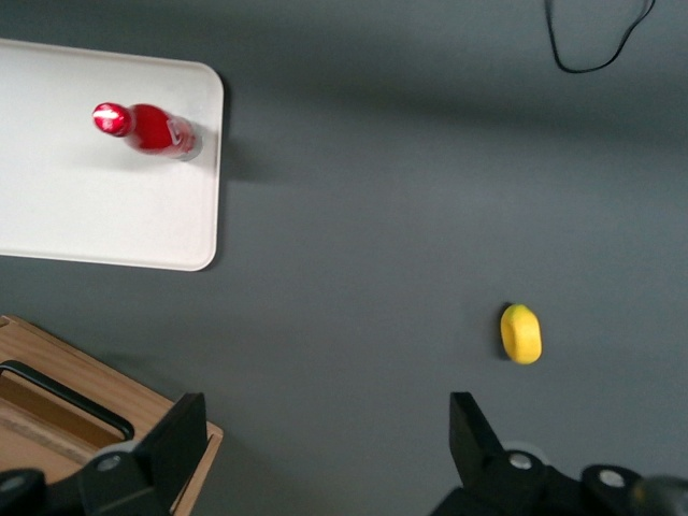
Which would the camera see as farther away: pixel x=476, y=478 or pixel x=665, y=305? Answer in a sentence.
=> For pixel x=476, y=478 versus pixel x=665, y=305, the deeper object is pixel x=665, y=305.
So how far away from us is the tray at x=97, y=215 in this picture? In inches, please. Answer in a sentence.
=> From the viewpoint of this photo, the tray at x=97, y=215 is 21.6 in away.
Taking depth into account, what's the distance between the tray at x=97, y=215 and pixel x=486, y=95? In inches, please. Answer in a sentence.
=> Taking depth into account, the tray at x=97, y=215 and pixel x=486, y=95 are 21.4 in apart.
